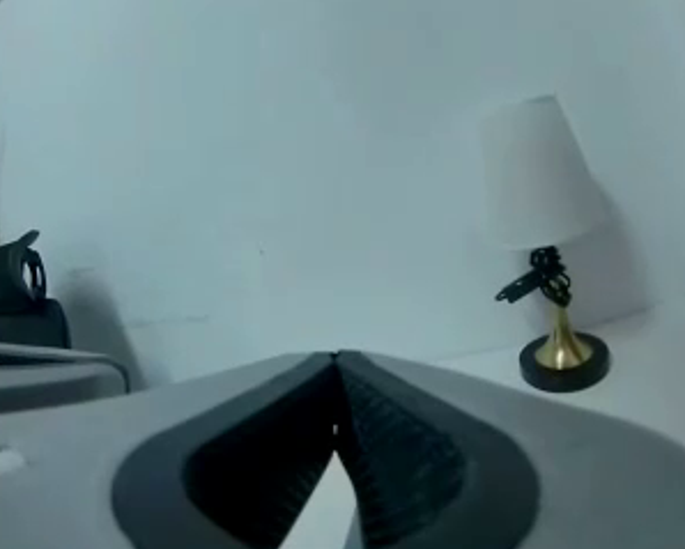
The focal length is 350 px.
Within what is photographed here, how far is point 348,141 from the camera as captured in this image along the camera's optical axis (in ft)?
1.892

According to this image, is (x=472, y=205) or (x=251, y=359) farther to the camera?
(x=251, y=359)

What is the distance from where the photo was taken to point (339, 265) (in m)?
0.637

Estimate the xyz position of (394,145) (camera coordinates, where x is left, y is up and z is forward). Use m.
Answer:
(-0.090, 0.217, 0.560)

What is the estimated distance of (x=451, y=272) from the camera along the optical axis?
0.590m

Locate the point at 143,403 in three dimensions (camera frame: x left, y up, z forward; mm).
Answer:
(44, -31, 74)

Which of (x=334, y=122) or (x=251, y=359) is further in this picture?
(x=251, y=359)

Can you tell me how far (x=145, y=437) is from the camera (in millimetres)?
61

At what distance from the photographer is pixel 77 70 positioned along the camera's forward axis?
70.0 cm

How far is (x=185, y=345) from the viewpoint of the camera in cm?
77.4

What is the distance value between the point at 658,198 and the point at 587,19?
339 mm

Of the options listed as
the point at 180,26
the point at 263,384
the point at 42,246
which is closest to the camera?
the point at 263,384

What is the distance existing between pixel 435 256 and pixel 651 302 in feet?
1.342

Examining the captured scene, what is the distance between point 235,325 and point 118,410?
68.2 centimetres

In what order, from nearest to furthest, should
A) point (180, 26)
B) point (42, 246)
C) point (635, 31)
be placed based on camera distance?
point (635, 31)
point (180, 26)
point (42, 246)

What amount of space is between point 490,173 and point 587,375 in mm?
311

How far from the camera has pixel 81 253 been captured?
0.814m

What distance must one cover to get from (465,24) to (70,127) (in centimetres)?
101.3

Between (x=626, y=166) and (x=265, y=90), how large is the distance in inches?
26.51

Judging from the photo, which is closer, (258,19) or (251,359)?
(258,19)

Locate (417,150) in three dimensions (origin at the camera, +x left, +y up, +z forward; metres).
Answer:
(-0.129, 0.205, 0.553)

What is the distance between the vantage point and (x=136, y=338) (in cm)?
81.6

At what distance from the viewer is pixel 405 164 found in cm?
56.3
